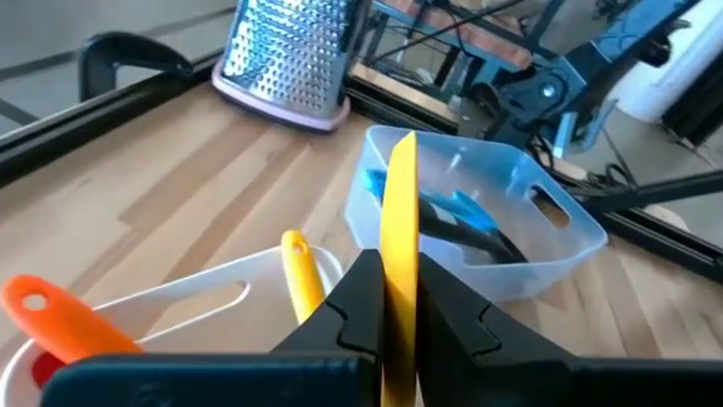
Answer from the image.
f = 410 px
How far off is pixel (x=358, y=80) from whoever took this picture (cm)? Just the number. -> 55.9
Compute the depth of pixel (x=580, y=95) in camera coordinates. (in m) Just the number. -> 0.457
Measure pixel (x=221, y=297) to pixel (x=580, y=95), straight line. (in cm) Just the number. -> 43.0
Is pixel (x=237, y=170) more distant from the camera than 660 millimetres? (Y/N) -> N.
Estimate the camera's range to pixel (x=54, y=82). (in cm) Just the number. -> 171.2
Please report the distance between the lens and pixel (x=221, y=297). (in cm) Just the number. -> 25.7
